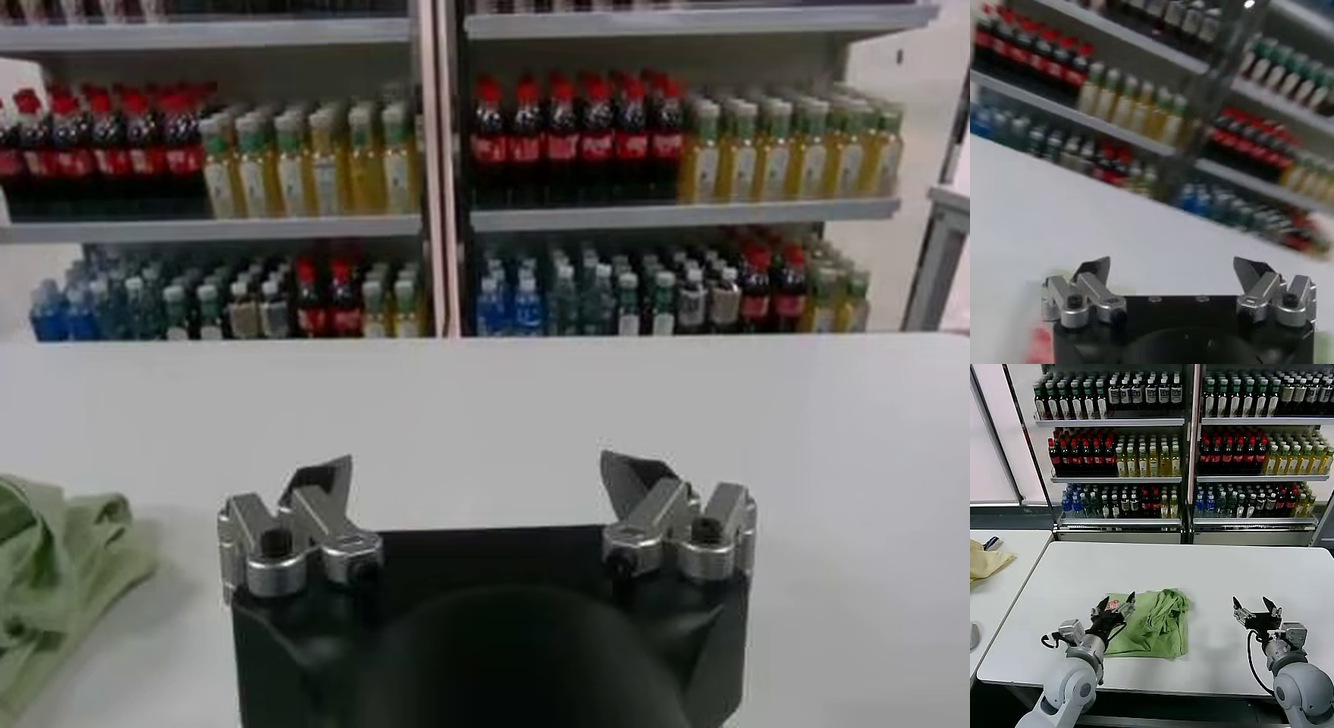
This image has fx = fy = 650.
i need the depth for the point at <931, 644>
A) 2.34 m B) 0.53 m C) 0.25 m D) 1.11 m
C) 0.25 m
How much distance separates the camera from the point at <256, 324>?
A) 1.41 m B) 3.05 m C) 0.65 m D) 6.59 m
A) 1.41 m
Along the viewing direction, how far away is the point at <445, 313>?
A) 2.36 m B) 1.28 m
B) 1.28 m
